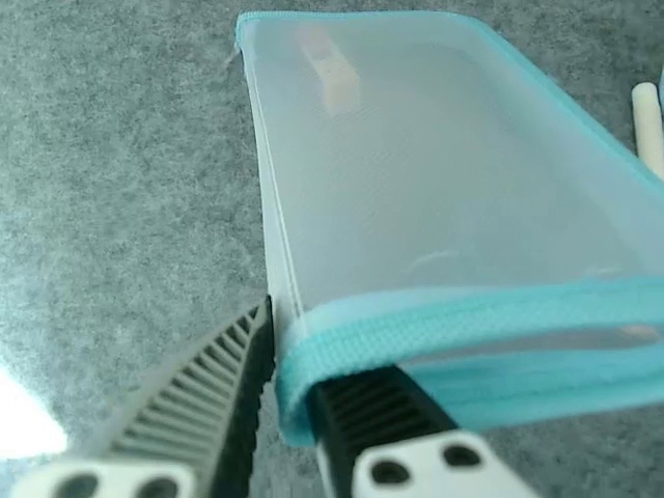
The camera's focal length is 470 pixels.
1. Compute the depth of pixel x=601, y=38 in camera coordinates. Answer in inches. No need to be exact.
9 in.
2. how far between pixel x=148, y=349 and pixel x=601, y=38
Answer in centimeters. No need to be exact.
I get 27 cm.
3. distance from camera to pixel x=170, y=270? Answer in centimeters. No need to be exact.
Around 22 cm.
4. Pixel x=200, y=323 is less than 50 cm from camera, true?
Yes.
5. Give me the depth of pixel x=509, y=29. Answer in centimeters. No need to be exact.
Looks like 24 cm.
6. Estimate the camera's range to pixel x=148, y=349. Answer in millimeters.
Estimated at 215 mm.
